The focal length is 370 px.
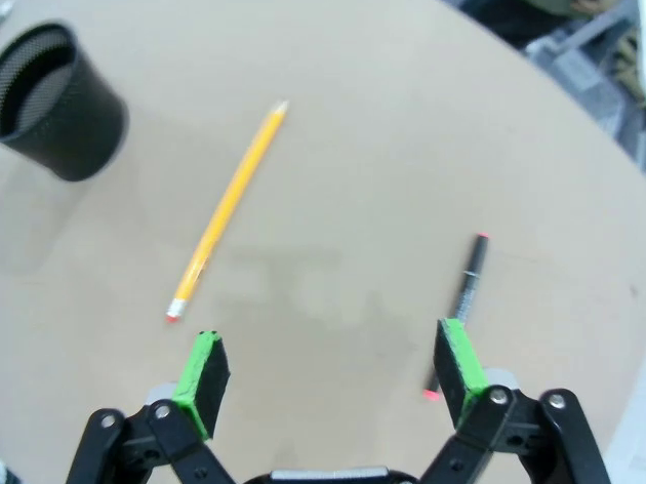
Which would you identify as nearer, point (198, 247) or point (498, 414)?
point (498, 414)

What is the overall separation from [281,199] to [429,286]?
4.97 inches

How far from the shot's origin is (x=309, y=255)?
0.259 m

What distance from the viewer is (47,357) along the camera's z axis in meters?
0.222

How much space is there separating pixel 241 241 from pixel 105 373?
14.4cm

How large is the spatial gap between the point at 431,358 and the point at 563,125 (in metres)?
0.263

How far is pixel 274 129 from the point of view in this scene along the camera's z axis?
264 mm

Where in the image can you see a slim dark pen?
[459,314]

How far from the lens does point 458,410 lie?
0.335 ft

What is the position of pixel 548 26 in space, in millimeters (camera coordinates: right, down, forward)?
(490, -474, 610)

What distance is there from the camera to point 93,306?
0.233 metres

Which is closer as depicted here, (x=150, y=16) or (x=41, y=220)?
(x=41, y=220)

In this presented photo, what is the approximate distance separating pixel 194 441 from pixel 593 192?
1.291ft

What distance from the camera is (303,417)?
247 mm

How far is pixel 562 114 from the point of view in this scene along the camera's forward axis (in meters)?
0.308

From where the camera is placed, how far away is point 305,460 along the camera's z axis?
244mm

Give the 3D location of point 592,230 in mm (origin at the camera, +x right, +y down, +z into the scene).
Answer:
(266, -13, 301)

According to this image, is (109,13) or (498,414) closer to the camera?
(498,414)
